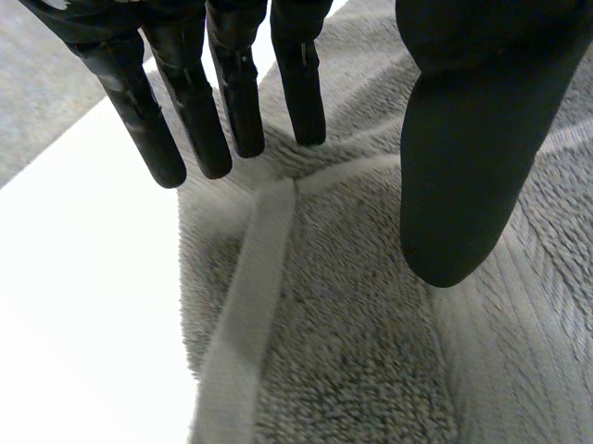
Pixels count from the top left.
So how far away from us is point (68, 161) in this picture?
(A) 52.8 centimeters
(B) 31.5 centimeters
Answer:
A
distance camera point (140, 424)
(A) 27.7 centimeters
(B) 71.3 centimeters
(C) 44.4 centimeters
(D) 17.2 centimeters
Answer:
A
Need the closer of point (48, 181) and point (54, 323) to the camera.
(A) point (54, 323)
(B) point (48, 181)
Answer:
A
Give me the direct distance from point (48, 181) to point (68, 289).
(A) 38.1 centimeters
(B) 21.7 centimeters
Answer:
B
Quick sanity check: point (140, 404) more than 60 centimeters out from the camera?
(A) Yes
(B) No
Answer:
B
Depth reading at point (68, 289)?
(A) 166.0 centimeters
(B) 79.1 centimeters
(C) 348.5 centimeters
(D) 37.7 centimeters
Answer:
D
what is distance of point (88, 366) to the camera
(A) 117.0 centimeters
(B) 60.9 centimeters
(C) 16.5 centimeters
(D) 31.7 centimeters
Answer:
D
